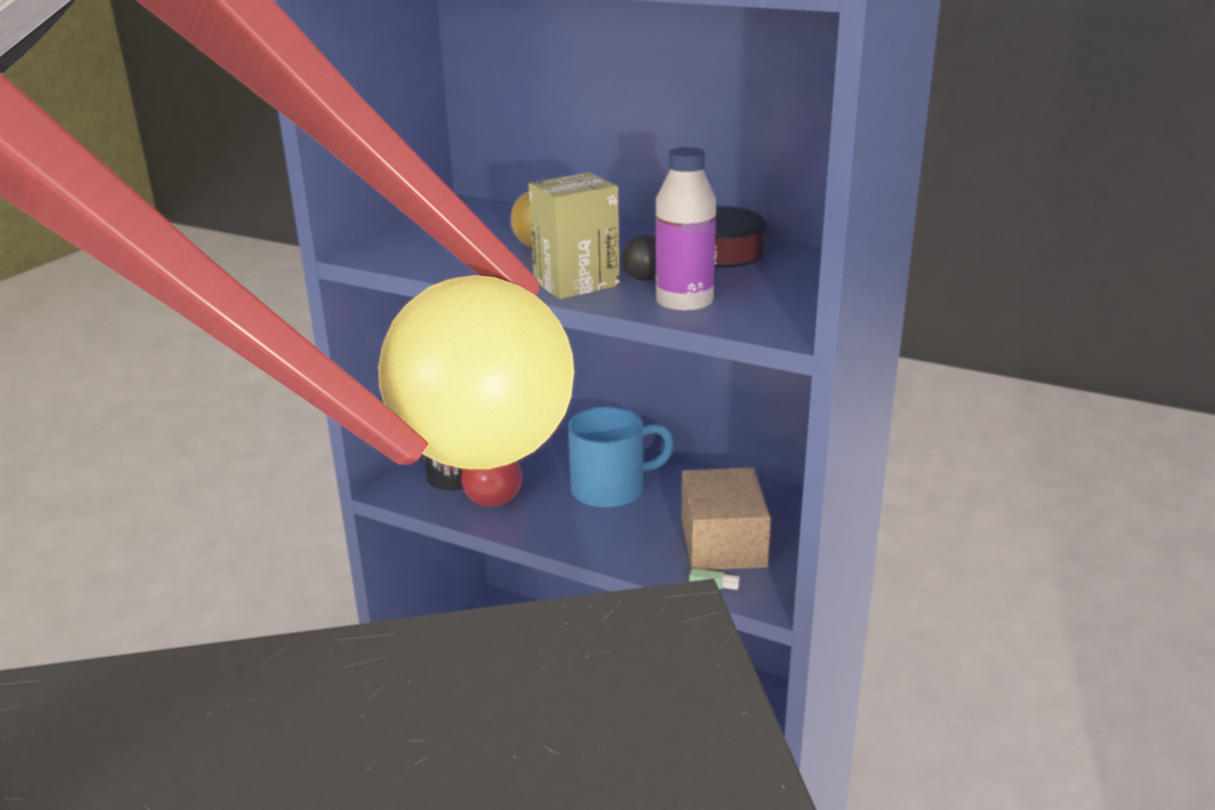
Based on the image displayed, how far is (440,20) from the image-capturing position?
3.900ft

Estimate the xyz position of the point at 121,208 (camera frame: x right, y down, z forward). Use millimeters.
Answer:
(-90, -37, 207)

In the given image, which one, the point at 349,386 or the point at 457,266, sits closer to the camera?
the point at 349,386

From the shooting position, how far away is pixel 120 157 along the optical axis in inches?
145.60

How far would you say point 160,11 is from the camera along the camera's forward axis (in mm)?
237

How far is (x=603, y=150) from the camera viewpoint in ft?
3.825

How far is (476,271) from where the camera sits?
0.840 feet

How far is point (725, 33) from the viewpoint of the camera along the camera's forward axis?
3.451 feet

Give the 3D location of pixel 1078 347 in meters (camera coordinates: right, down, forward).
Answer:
(1.102, -0.134, 2.603)

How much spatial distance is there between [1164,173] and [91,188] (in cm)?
254.6

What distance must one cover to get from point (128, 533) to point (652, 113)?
61.22 inches

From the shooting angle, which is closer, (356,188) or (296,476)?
(356,188)

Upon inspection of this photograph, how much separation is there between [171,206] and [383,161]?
3919 mm

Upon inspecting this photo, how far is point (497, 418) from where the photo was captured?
22.9 cm

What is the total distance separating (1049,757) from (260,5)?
1.688 metres

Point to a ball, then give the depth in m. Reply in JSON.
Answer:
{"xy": [477, 371], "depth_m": 0.226}

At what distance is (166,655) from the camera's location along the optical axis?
2.075ft
